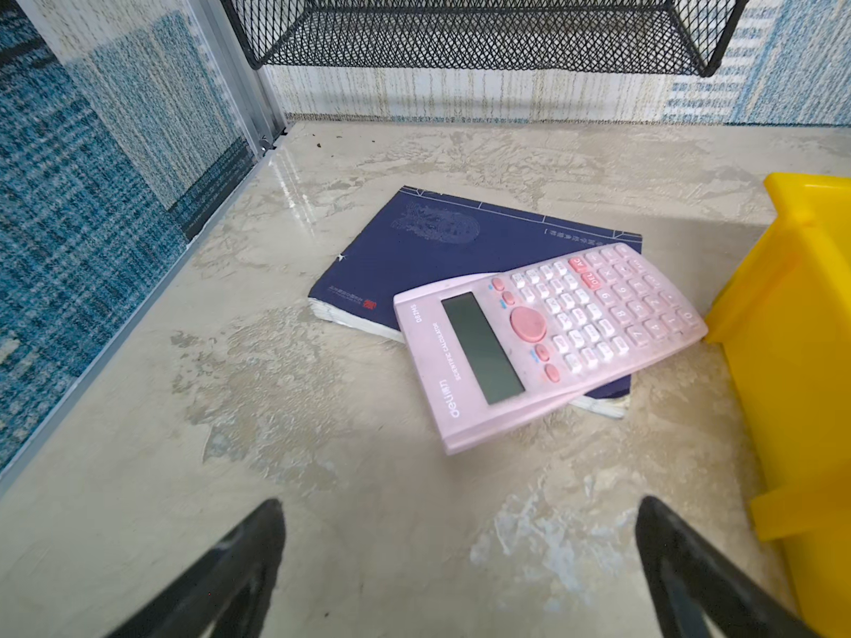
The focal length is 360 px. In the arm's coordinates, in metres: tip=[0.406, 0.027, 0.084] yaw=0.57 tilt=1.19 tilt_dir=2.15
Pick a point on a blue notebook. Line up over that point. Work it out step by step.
Blue notebook: at (443, 243)
Spot straight below the gripper: (462, 561)
Gap right in the image ≈ -0.010 m
Gap up in the image ≈ 0.173 m
Image right, in the arm's axes = (cos(yaw), sin(yaw)) = (cos(0.57), sin(0.57)) = (0.842, 0.540)
Image up, in the arm's axes = (-sin(yaw), cos(yaw)) = (-0.540, 0.842)
Move = gap right * image right + gap up * image up = -0.010 * (0.842, 0.540) + 0.173 * (-0.540, 0.842) = (-0.102, 0.140) m
Target = tip + move = (0.406, 0.027) + (-0.102, 0.140) = (0.304, 0.167) m
Distance to move = sqrt((-0.102)^2 + 0.140^2) = 0.173 m
Lined up before the move (within 0.02 m)? 0.173 >= 0.02, so no
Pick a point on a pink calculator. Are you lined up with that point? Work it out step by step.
Pink calculator: at (543, 336)
Spot straight below the gripper: (462, 561)
Gap right in the image ≈ 0.042 m
Gap up in the image ≈ 0.084 m
Image right, in the arm's axes = (cos(yaw), sin(yaw)) = (cos(0.57), sin(0.57)) = (0.842, 0.540)
Image up, in the arm's axes = (-sin(yaw), cos(yaw)) = (-0.540, 0.842)
Move = gap right * image right + gap up * image up = 0.042 * (0.842, 0.540) + 0.084 * (-0.540, 0.842) = (-0.010, 0.093) m
Target = tip + move = (0.406, 0.027) + (-0.010, 0.093) = (0.396, 0.120) m
Distance to move = sqrt((-0.010)^2 + 0.093^2) = 0.094 m
Lined up (within 0.02 m)? 0.094 >= 0.02, so no
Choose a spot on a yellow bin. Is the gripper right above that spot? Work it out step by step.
Yellow bin: at (830, 359)
Spot straight below the gripper: (462, 561)
Gap right in the image ≈ 0.132 m
Gap up in the image ≈ 0.044 m
Image right, in the arm's axes = (cos(yaw), sin(yaw)) = (cos(0.57), sin(0.57)) = (0.842, 0.540)
Image up, in the arm's axes = (-sin(yaw), cos(yaw)) = (-0.540, 0.842)
Move = gap right * image right + gap up * image up = 0.132 * (0.842, 0.540) + 0.044 * (-0.540, 0.842) = (0.087, 0.108) m
Target = tip + move = (0.406, 0.027) + (0.087, 0.108) = (0.493, 0.135) m
Distance to move = sqrt(0.087^2 + 0.108^2) = 0.139 m
Lined up (within 0.02 m)? 0.139 >= 0.02, so no
